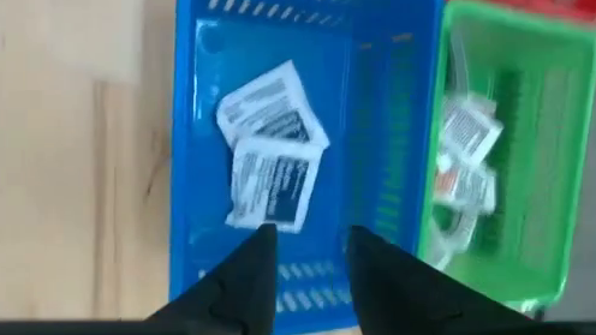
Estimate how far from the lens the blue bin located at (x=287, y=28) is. 200 millimetres
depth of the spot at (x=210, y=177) 196 millimetres
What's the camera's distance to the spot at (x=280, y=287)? 189 millimetres
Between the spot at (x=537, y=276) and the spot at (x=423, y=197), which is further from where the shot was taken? the spot at (x=537, y=276)
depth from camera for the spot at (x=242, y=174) 195 millimetres
